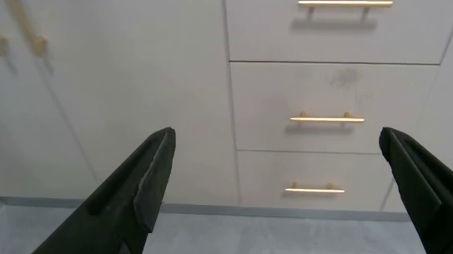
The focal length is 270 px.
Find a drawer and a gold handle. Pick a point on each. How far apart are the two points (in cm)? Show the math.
Drawer: pixel (281, 32), depth ≈ 50.5 cm
Gold handle: pixel (16, 7), depth ≈ 50.0 cm
Difference across the image ≈ 49.2 cm
Depth difference = 50.5 - 50.0 = 0.5 cm
Distance = sqrt(difference across the image^2 + depth difference^2) = sqrt(49.2^2 + 0.5^2) = 49.2 cm
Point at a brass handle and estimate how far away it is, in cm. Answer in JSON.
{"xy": [304, 119], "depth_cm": 61.0}
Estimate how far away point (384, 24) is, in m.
0.490
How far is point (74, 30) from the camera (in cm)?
52.2
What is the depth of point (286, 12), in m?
0.483
